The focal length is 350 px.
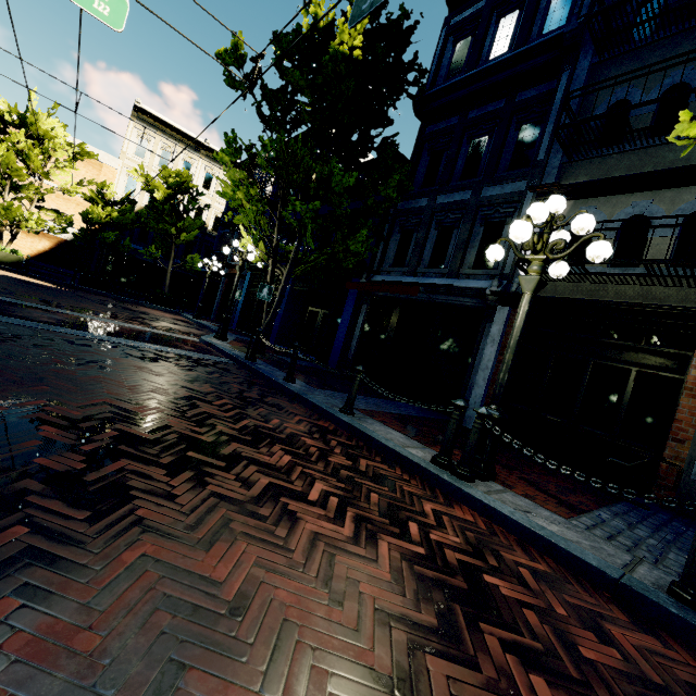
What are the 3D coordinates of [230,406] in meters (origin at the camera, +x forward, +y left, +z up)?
(4.85, 1.64, -0.81)

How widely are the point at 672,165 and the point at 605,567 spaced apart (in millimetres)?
8160

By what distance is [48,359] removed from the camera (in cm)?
459

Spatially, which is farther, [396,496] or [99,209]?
[99,209]

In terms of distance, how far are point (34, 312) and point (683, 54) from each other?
13615 mm

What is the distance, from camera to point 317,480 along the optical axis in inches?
128

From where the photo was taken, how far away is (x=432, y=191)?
11375mm

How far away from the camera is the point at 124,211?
1917 centimetres

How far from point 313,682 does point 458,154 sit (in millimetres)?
13253

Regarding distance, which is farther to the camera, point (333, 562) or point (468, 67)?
point (468, 67)

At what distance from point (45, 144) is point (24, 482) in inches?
889

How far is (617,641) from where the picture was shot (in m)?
2.18

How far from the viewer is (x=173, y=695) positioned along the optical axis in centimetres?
119

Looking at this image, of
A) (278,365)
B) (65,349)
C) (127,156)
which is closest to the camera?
(65,349)

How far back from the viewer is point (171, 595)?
5.19 ft

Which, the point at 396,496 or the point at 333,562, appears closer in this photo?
the point at 333,562

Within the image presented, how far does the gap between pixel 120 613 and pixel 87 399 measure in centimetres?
285

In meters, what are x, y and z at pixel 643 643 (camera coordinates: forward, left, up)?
(2.23, -1.89, -1.89)

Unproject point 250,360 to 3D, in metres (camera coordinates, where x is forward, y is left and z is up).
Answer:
(8.85, 2.48, -0.32)

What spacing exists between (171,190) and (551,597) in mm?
23077

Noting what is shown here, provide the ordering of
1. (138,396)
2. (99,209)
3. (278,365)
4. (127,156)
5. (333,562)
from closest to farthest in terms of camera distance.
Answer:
(333,562)
(138,396)
(278,365)
(99,209)
(127,156)

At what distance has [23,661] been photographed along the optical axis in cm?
117

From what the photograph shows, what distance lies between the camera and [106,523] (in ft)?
6.27
